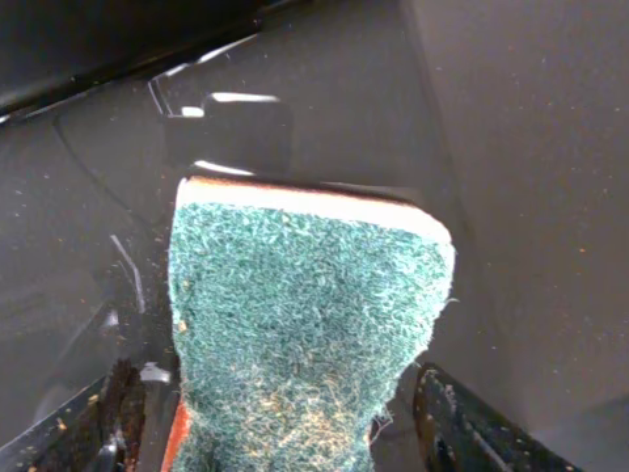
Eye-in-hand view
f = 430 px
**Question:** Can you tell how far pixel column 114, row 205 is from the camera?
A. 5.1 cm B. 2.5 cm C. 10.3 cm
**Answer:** C

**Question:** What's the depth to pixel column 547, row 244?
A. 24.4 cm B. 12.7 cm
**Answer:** B

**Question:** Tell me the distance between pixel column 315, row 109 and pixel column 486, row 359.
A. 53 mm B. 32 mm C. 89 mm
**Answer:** C

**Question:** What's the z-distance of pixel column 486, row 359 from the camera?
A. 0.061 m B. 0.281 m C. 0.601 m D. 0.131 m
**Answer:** D

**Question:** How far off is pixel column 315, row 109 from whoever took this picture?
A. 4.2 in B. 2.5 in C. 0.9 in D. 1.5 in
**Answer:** A

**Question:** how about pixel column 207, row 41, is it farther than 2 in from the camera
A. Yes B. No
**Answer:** A

